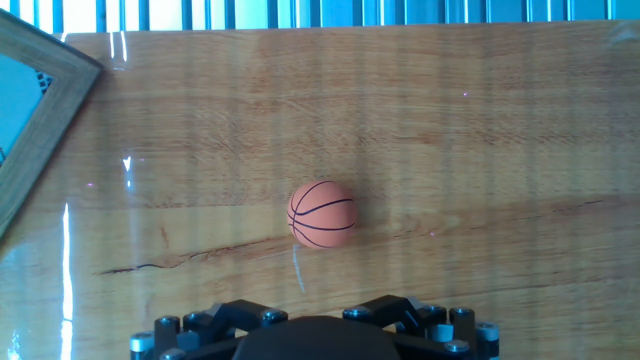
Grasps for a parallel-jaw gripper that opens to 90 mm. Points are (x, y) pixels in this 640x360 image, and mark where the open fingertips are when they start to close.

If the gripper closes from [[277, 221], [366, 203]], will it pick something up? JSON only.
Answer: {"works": true}

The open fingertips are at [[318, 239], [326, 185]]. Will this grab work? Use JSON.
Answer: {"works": false, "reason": "too_narrow"}

